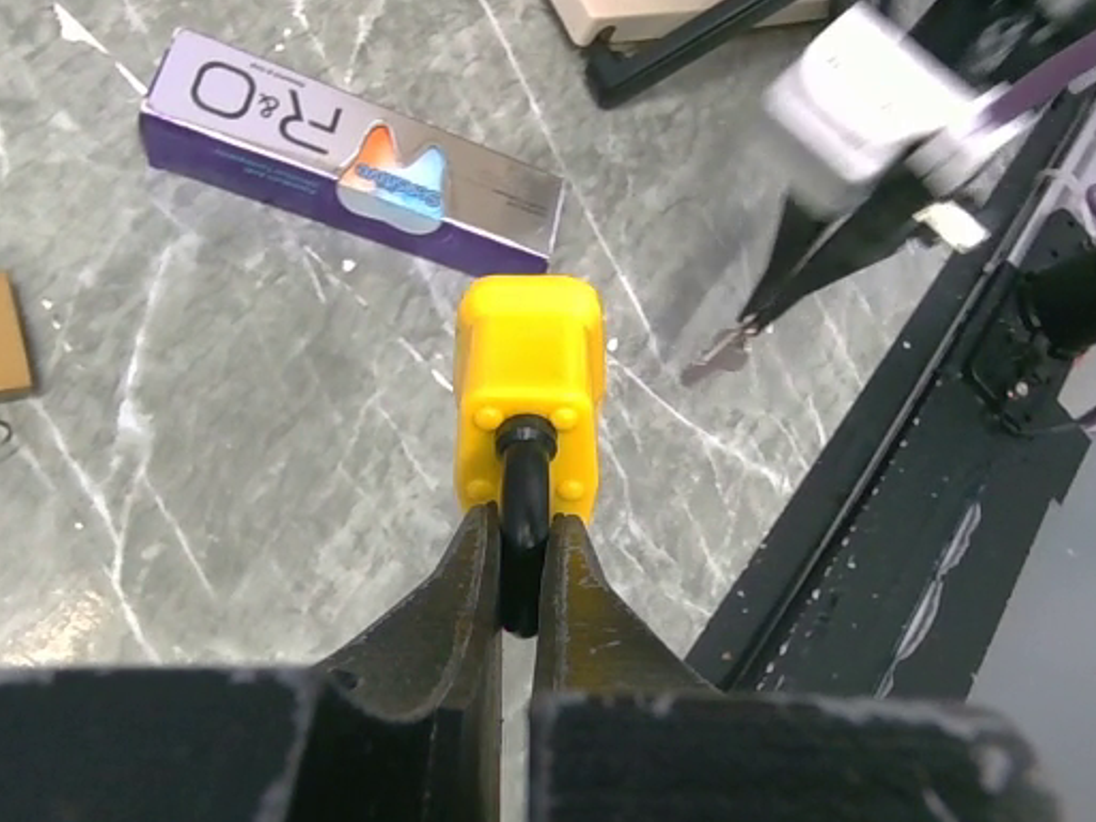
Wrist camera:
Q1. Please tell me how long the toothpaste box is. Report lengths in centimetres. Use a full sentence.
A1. From one end to the other, the toothpaste box is roughly 18.5 centimetres.

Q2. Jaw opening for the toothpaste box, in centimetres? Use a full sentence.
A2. The breadth of the toothpaste box is about 5.8 centimetres.

